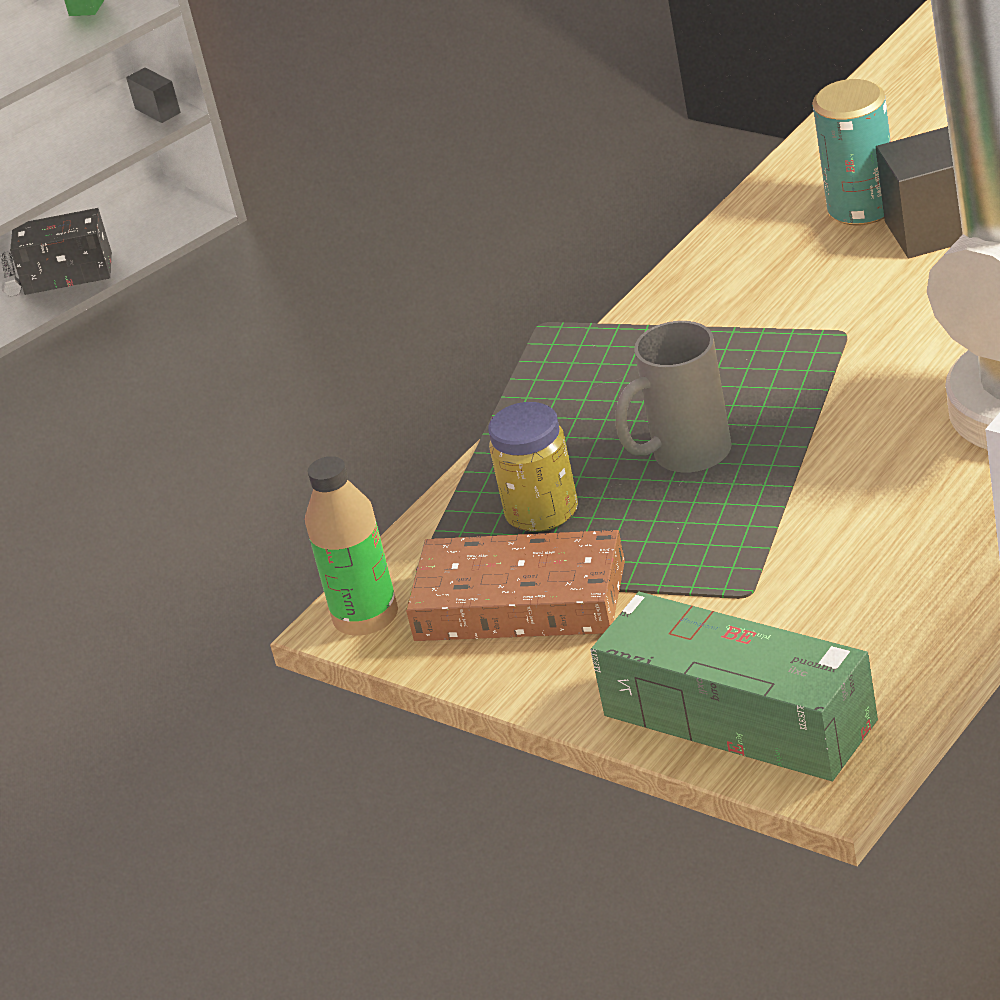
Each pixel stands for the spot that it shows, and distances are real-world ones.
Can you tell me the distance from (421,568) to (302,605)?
117.1 cm

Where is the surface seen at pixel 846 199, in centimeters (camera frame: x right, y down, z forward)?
(31.9, -27.6, 290.2)

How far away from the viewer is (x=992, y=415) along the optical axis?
2.60 metres

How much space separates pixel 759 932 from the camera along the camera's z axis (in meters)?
3.17

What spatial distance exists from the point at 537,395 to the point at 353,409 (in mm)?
1255

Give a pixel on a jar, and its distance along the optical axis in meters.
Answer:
(532, 467), 2.587 meters

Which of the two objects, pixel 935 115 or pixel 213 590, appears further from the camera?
pixel 213 590

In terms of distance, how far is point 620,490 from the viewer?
2.66 meters

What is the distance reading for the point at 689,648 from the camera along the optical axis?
237.7 cm

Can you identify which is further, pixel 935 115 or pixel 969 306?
pixel 935 115

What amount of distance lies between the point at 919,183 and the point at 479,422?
4.003 ft

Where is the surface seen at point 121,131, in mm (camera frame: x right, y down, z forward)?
(-520, -506, 4336)

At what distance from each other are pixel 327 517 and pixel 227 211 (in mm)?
1998

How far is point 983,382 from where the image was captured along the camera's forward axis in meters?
2.62

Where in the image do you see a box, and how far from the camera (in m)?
(736, 685), 2.334 m

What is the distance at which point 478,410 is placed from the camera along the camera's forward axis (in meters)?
3.98

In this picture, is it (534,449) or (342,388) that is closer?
(534,449)

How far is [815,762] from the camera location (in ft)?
7.65

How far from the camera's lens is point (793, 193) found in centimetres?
298.4
